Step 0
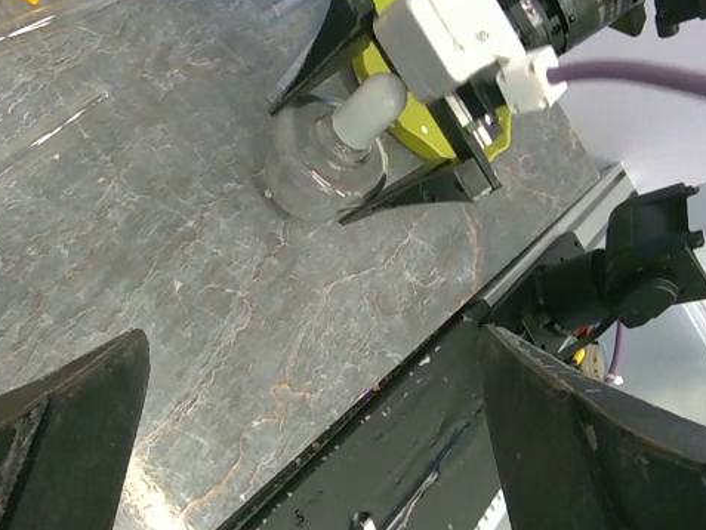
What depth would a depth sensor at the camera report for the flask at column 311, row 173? 35.1 cm.
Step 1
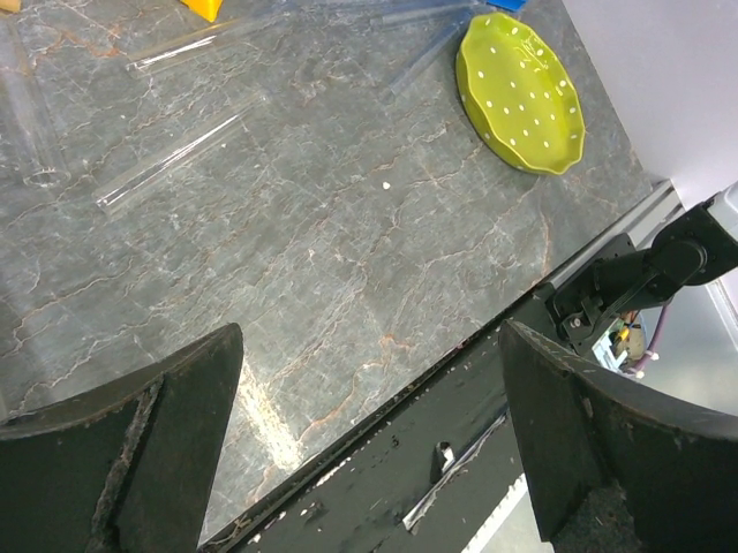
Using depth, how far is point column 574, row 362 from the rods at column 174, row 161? 27.7 cm.
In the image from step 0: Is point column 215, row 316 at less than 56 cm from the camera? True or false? True.
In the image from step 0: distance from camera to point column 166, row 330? 31.9 cm.
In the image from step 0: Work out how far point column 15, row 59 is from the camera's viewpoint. 31.4 cm.
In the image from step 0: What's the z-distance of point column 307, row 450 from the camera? 35.2 cm.
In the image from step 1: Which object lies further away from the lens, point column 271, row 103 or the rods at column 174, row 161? Point column 271, row 103.
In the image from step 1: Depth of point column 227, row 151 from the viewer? 31.6 cm.
